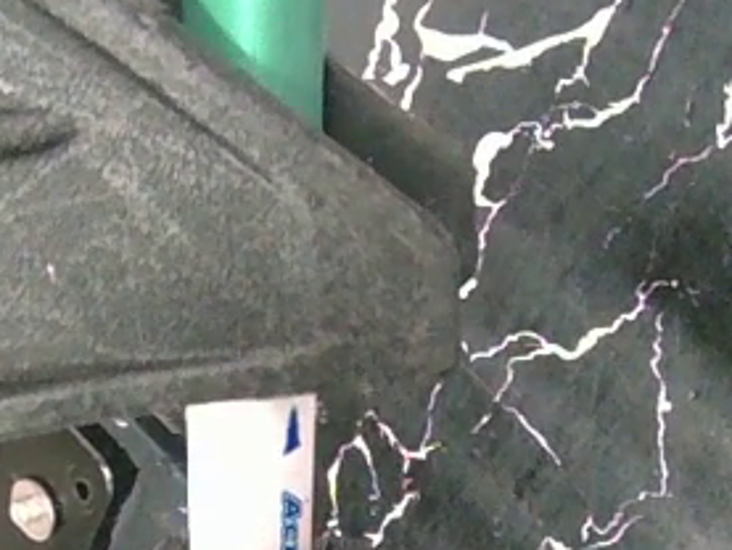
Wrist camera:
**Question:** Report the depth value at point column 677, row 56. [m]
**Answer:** Around 0.21 m.

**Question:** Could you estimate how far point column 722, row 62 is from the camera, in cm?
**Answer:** Around 21 cm.

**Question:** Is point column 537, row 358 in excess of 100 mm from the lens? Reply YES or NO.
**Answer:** YES.

